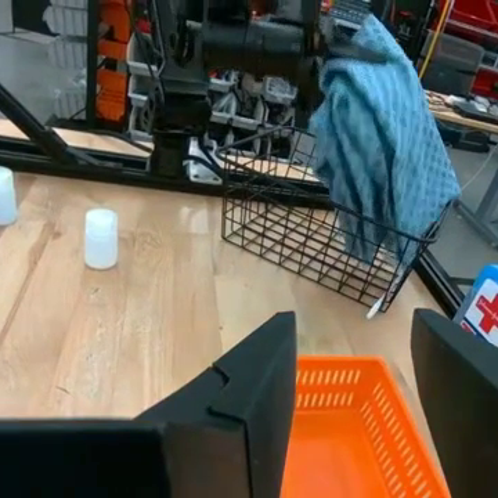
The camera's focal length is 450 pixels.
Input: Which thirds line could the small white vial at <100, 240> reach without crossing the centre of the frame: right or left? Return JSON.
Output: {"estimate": "left"}
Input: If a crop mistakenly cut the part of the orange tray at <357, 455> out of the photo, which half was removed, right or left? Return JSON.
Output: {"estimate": "right"}
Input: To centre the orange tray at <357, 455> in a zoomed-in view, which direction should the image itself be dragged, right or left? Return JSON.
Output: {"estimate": "left"}
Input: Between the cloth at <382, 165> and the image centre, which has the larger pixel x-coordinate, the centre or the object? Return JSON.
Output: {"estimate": "the object"}
